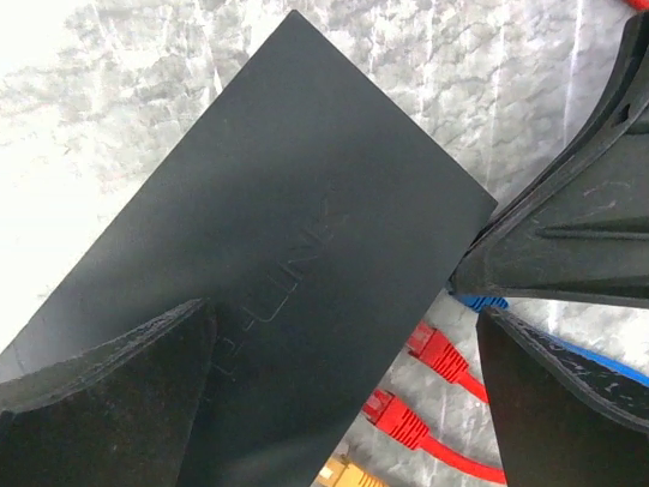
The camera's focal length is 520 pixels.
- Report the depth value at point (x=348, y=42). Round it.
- 0.20 m
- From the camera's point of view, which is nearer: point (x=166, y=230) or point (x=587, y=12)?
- Point (x=166, y=230)
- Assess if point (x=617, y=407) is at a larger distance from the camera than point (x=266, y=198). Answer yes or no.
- No
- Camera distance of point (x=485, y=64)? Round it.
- 0.22 m
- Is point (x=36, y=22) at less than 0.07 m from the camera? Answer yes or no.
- No
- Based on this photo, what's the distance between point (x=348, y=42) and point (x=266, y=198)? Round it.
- 0.08 m
